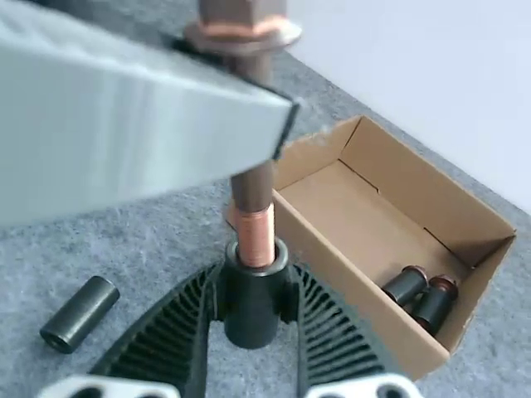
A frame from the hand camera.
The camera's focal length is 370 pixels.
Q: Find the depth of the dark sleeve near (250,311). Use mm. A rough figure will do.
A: Close to 114 millimetres.
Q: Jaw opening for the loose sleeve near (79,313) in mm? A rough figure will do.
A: It's about 18 millimetres across.
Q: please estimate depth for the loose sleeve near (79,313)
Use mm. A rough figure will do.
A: Around 177 millimetres.
